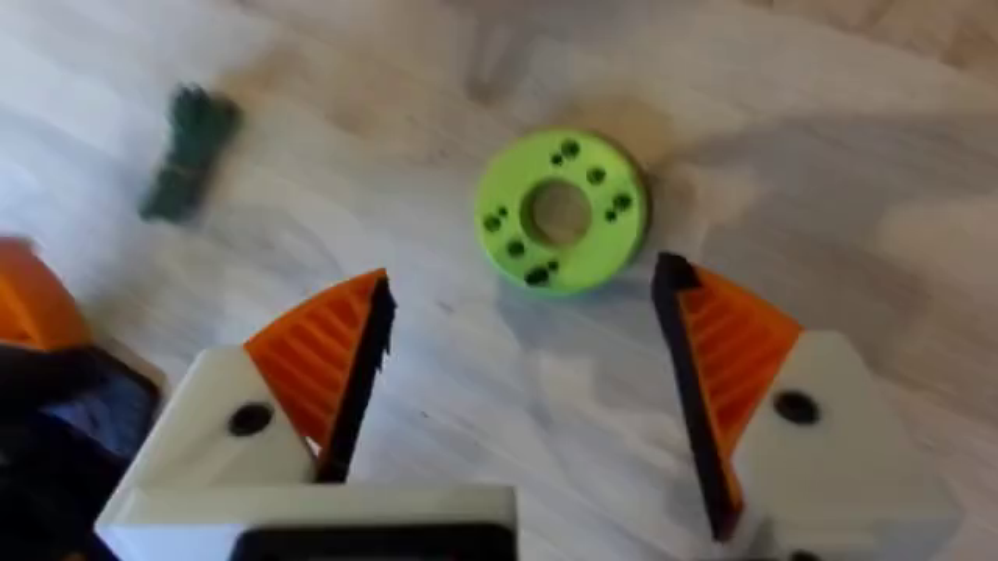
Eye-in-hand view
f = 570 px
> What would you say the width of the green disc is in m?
around 0.091 m
